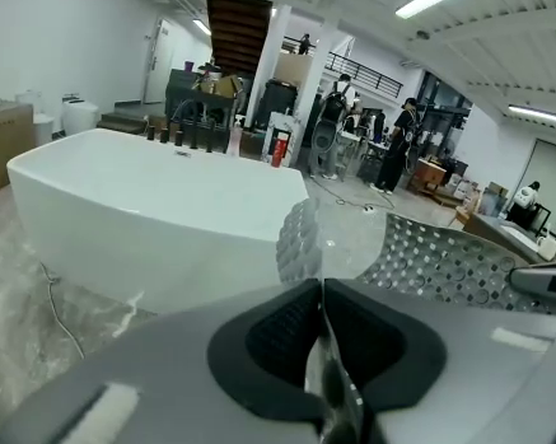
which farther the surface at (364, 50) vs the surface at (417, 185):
the surface at (364, 50)
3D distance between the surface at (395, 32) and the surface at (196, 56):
18 ft
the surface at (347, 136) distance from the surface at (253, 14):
10 ft
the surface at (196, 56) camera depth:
15 ft
